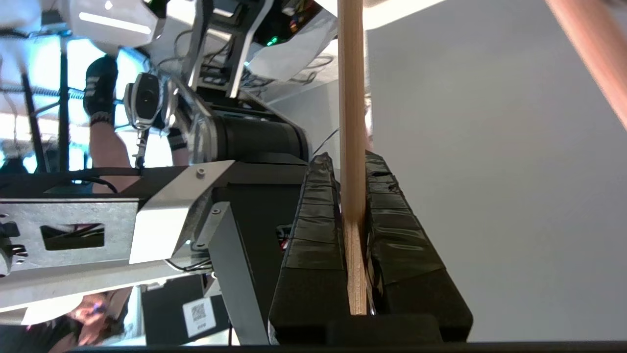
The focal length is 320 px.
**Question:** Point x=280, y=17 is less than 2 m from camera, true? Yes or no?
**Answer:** Yes

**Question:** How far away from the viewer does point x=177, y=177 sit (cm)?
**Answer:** Around 36.1 cm

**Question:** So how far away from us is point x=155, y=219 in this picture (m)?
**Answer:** Around 0.349 m

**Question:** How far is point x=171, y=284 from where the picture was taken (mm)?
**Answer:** Around 992 mm

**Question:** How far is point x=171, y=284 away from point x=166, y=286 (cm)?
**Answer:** Around 1.4 cm

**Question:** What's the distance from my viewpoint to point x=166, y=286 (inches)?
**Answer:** Around 38.8 in

